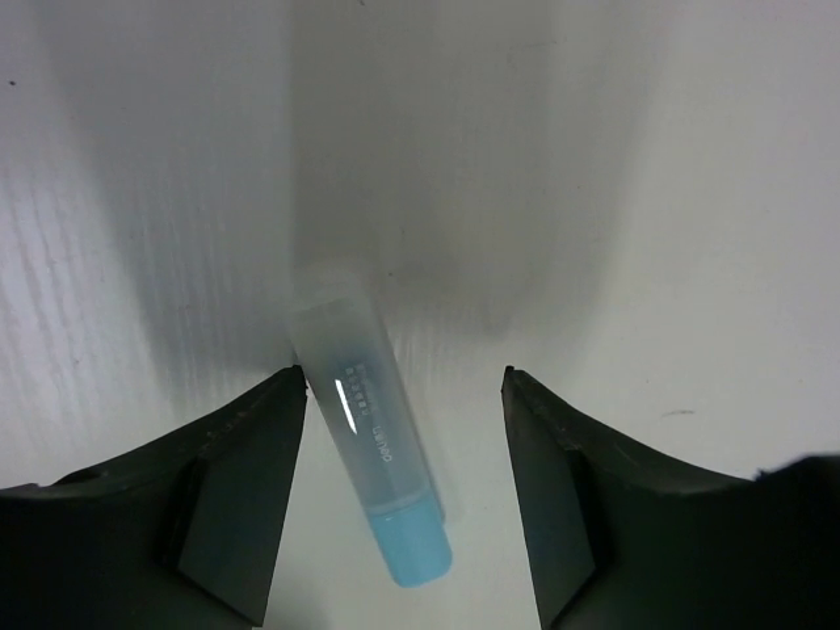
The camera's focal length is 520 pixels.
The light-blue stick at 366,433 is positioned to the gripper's left.
